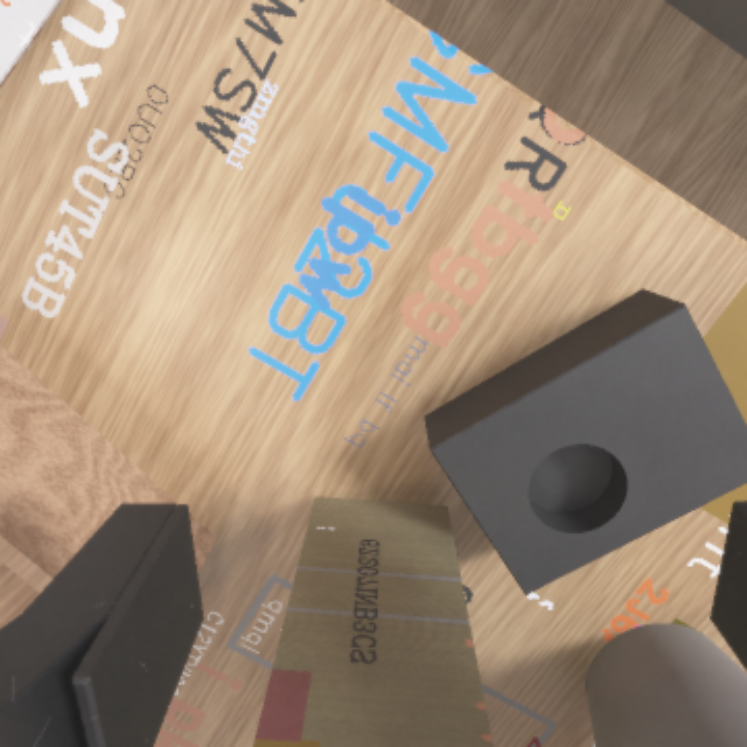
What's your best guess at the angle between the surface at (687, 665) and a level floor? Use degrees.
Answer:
81°
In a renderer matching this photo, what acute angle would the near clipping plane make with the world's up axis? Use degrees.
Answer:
74°
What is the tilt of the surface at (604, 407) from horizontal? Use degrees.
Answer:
0°
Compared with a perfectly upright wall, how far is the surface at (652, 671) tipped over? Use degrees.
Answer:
9°
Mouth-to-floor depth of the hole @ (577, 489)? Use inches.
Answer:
0.5 inches
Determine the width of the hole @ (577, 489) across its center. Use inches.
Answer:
1.0 inches
